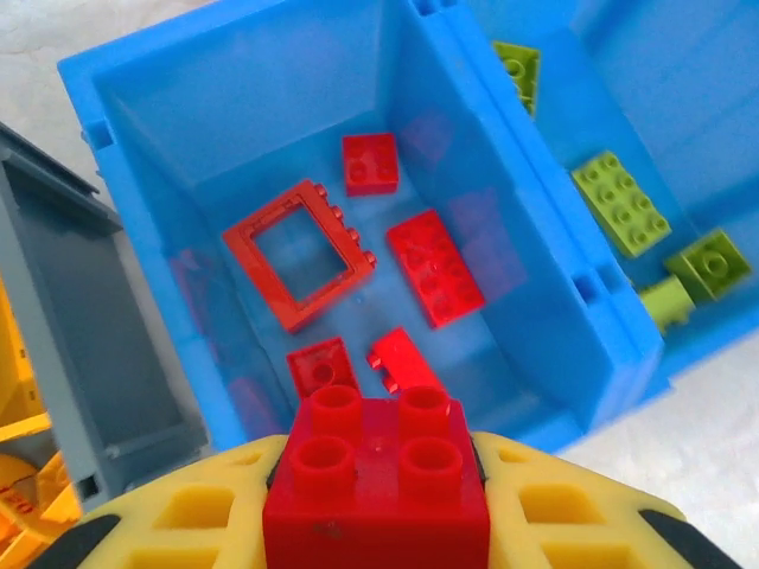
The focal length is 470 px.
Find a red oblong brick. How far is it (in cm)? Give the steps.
Pixel: (435, 267)
Endpoints: (409, 218), (460, 316)
Apparent size = sqrt((460 - 409)**2 + (316 - 218)**2) = 110 px
True size ~ 6.2 cm
Distance from the camera = focal length * true size / apparent size = 470 * 6.2 / 110 = 26.5 cm
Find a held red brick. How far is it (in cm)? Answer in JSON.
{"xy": [377, 474], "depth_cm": 7.0}
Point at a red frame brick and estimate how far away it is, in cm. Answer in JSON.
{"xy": [303, 251], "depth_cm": 27.7}
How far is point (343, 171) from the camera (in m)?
0.289
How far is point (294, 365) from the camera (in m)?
0.250
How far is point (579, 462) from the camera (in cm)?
27.2
